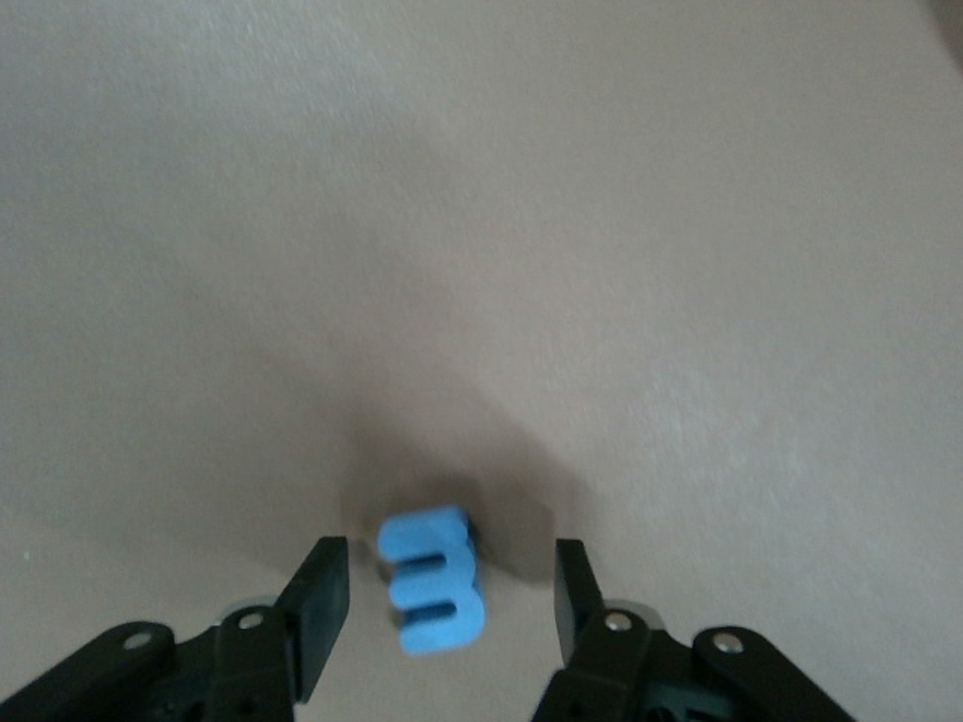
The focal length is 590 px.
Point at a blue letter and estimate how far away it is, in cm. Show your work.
Position in the image: (432, 584)
Endpoints: (419, 512), (446, 649)
Span in the image = sqrt((446 - 419)**2 + (649 - 512)**2) = 140 px
Physical span ~ 3.7 cm
Depth = focal length * physical span / span in the image = 590 * 3.7 / 140 = 15.6 cm
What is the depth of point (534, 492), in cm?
15.8
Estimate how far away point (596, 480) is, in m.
0.16
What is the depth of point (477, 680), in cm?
16.4
